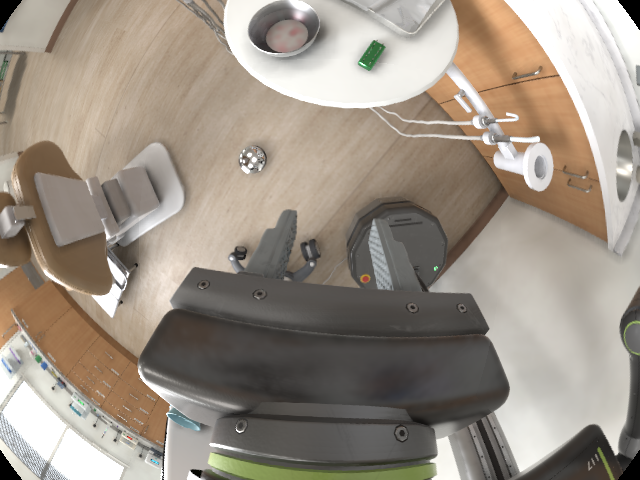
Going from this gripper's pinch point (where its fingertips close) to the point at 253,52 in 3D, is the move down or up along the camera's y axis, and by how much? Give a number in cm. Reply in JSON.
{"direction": "up", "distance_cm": 33.0}

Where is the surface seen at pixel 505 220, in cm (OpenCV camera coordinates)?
(105.8, -11.1, 101.5)

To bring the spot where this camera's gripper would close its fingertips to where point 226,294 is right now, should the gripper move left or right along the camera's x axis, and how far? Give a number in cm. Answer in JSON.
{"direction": "left", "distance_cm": 4.0}

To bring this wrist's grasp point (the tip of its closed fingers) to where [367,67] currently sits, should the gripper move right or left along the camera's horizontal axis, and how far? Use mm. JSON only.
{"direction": "right", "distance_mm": 71}

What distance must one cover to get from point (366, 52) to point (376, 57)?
19mm

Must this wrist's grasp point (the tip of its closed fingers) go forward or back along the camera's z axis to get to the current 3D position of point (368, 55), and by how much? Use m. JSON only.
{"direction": "forward", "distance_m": 0.137}

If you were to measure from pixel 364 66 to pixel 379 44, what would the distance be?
0.06 meters

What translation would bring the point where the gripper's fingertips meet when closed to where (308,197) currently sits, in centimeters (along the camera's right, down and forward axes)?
(-7.1, -21.6, 104.6)

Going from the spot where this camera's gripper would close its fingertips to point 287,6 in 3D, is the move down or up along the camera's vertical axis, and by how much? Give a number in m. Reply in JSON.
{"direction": "up", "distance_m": 0.395}

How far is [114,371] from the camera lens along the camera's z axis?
1.52 m

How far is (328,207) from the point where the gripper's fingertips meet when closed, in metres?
1.08

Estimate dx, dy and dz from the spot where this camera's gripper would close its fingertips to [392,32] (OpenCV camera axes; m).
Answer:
(0.123, -0.372, 0.124)

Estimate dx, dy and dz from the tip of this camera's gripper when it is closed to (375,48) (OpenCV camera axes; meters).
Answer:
(0.086, -0.321, 0.130)

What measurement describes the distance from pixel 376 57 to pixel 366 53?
19mm

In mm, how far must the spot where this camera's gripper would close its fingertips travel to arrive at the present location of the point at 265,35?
396

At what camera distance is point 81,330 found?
4.879ft

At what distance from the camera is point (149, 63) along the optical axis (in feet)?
2.82

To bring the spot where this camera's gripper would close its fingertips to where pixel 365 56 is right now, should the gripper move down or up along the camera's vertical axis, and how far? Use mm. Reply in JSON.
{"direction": "up", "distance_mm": 304}

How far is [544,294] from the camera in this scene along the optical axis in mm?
611

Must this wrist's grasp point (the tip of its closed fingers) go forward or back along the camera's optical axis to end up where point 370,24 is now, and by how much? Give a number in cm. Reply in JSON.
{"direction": "forward", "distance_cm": 12.0}
